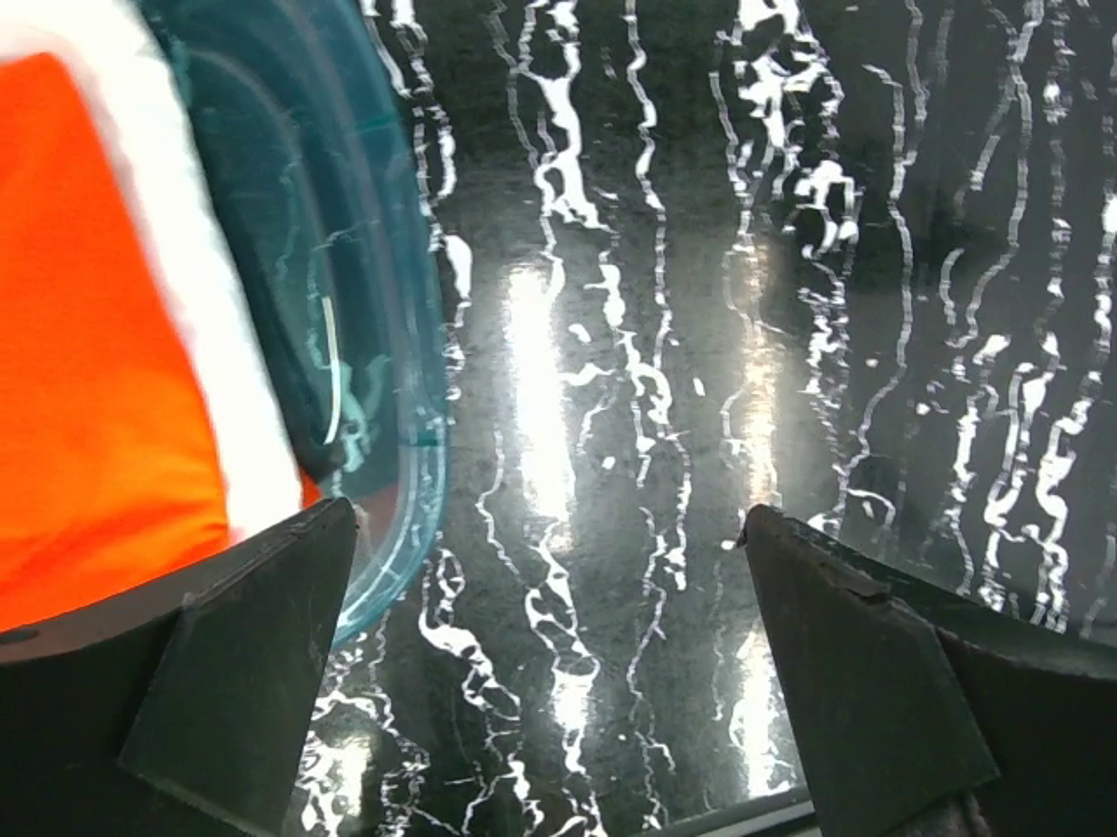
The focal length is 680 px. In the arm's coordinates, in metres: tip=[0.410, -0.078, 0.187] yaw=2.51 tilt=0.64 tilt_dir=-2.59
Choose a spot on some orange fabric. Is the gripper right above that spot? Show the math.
Orange fabric: at (110, 469)
Spot straight below the gripper: (451, 365)
Gap right in the picture ≈ -0.122 m
Gap up in the picture ≈ -0.019 m
Picture right, in the arm's axes = (cos(yaw), sin(yaw)) = (cos(2.51), sin(2.51)) = (-0.807, 0.590)
Picture up, in the arm's axes = (-sin(yaw), cos(yaw)) = (-0.590, -0.807)
Move = gap right · picture right + gap up · picture up = -0.122 · (-0.807, 0.590) + (-0.019) · (-0.590, -0.807) = (0.110, -0.057) m
New position = tip + move = (0.410, -0.078) + (0.110, -0.057) = (0.520, -0.135) m
Distance to move = √(0.110² + (-0.057)²) = 0.124 m
Lined up (within 0.02 m)? 0.124 ≥ 0.02, so no
